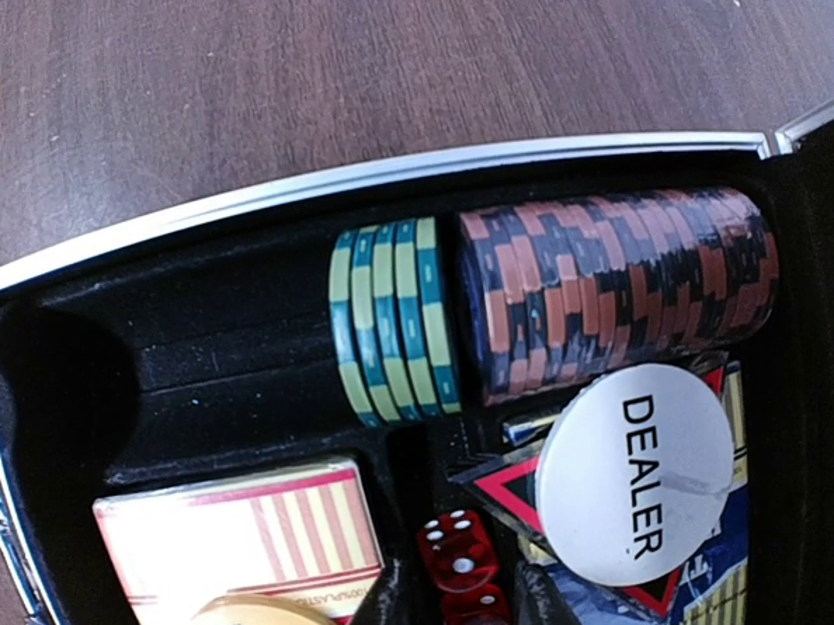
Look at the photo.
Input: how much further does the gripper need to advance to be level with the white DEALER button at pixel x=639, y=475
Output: Estimated 0.6 cm.
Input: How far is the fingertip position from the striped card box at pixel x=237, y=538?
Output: Around 4.9 cm, I'd say.
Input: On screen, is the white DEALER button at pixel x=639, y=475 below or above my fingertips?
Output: The white DEALER button at pixel x=639, y=475 appears above the fingertips in the picture.
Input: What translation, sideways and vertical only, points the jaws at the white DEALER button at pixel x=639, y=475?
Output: That's 3.5 cm right and 2.6 cm up.
